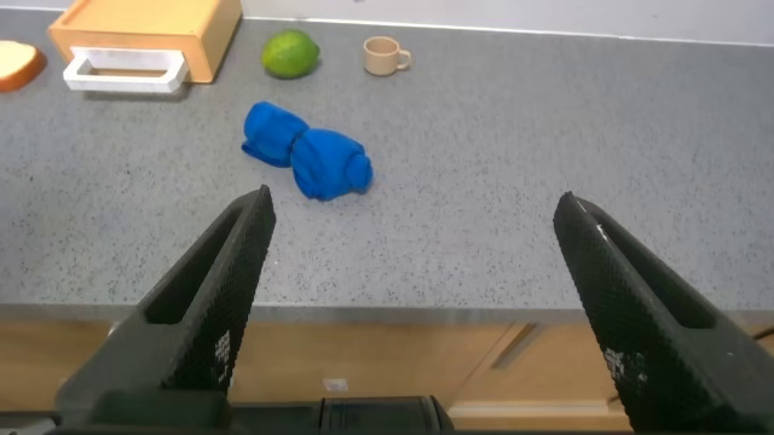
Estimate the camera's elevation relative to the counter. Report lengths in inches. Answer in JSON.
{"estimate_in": 14.2}
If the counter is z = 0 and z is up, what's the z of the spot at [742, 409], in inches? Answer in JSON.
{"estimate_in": 11.8}
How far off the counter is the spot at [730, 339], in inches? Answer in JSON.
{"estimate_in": 11.6}
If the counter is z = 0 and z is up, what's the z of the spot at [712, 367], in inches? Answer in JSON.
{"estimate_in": 11.7}
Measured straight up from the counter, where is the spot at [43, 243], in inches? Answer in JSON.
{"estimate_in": 0.0}
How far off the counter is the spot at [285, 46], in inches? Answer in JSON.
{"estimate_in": 2.1}
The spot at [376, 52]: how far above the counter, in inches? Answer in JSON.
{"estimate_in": 0.8}
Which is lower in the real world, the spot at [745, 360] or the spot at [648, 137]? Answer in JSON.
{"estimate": "spot at [648, 137]"}
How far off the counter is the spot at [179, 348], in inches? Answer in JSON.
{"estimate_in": 11.5}
